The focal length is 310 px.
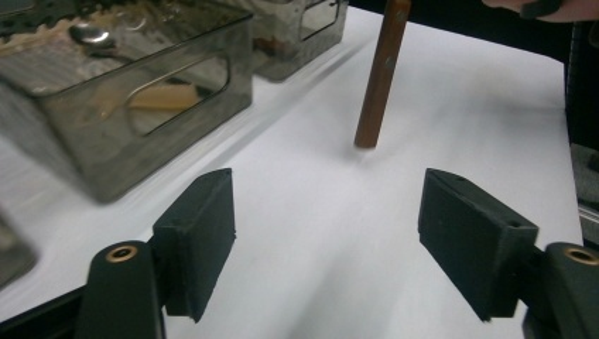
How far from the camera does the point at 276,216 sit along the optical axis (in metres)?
0.194

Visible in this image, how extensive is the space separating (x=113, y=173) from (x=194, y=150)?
60mm

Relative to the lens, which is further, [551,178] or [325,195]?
[551,178]

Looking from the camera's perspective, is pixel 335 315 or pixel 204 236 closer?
pixel 204 236

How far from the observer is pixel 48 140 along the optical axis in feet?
0.526

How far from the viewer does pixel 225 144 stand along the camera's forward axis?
23.6 centimetres

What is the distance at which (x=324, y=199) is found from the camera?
20.7 centimetres

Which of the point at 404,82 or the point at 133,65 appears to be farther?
the point at 404,82

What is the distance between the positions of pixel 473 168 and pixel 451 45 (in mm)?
248

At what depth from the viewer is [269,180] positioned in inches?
8.44

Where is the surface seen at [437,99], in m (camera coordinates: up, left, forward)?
(0.071, -0.140, 0.310)

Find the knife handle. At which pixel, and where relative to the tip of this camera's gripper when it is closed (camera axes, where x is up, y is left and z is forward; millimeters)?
[382, 72], offset (70, -43, 82)

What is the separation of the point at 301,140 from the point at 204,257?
0.593 ft

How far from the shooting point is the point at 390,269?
175mm

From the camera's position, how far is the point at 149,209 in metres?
0.188

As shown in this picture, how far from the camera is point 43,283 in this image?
0.500ft

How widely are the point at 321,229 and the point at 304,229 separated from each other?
11 mm

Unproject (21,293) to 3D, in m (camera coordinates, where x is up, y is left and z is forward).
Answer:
(-0.060, 0.135, 0.148)
